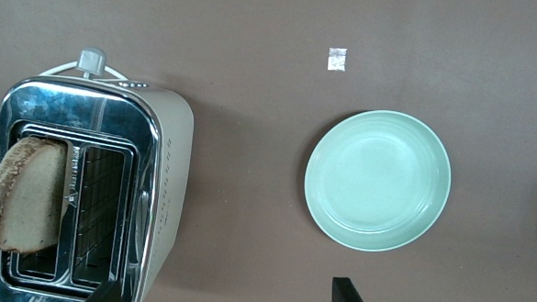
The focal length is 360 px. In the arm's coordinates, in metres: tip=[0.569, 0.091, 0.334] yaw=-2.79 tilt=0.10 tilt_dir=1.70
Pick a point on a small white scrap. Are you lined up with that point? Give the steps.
Small white scrap: pixel (336, 59)
Where the gripper would land: (249, 150)
Gap right in the picture ≈ 0.119 m
Gap up in the picture ≈ 0.122 m
Picture right, in the arm's axes = (cos(yaw), sin(yaw)) = (cos(-2.79), sin(-2.79)) = (-0.939, -0.344)
Picture up, in the arm's axes = (-sin(yaw), cos(yaw)) = (0.344, -0.939)
Move = gap right × picture right + gap up × picture up = 0.119 × (-0.939, -0.344) + 0.122 × (0.344, -0.939) = (-0.070, -0.155) m
Goal = tip + move = (0.569, 0.091) + (-0.070, -0.155) = (0.499, -0.064) m
Distance to move = √((-0.070)² + (-0.155)²) = 0.170 m
Lined up (within 0.02 m)? 0.170 ≥ 0.02, so no
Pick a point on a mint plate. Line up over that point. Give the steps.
Mint plate: pixel (376, 182)
Where the gripper would land: (249, 150)
Gap right in the picture ≈ 0.177 m
Gap up in the picture ≈ -0.048 m
Picture right, in the arm's axes = (cos(yaw), sin(yaw)) = (cos(-2.79), sin(-2.79)) = (-0.939, -0.344)
Picture up, in the arm's axes = (-sin(yaw), cos(yaw)) = (0.344, -0.939)
Move = gap right × picture right + gap up × picture up = 0.177 × (-0.939, -0.344) + (-0.048) × (0.344, -0.939) = (-0.183, -0.016) m
Goal = tip + move = (0.569, 0.091) + (-0.183, -0.016) = (0.386, 0.075) m
Distance to move = √((-0.183)² + (-0.016)²) = 0.184 m
Lined up before the move (within 0.02 m)? 0.184 ≥ 0.02, so no
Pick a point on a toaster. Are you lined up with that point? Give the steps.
Toaster: pixel (152, 195)
Where the gripper would land: (249, 150)
Gap right in the picture ≈ -0.086 m
Gap up in the picture ≈ -0.007 m
Picture right, in the arm's axes = (cos(yaw), sin(yaw)) = (cos(-2.79), sin(-2.79)) = (-0.939, -0.344)
Picture up, in the arm's axes = (-sin(yaw), cos(yaw)) = (0.344, -0.939)
Move = gap right × picture right + gap up × picture up = -0.086 × (-0.939, -0.344) + (-0.007) × (0.344, -0.939) = (0.078, 0.036) m
Goal = tip + move = (0.569, 0.091) + (0.078, 0.036) = (0.647, 0.127) m
Distance to move = √(0.078² + 0.036²) = 0.086 m
Lined up (within 0.02 m)? 0.086 ≥ 0.02, so no
